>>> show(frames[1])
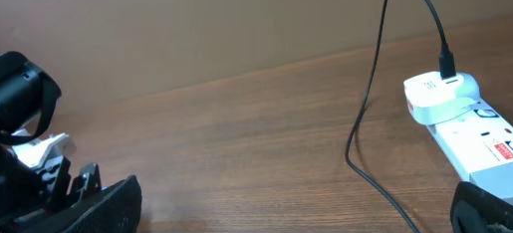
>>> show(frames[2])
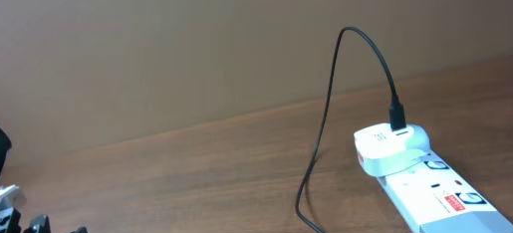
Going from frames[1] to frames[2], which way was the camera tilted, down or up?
up
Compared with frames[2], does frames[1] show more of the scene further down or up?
down
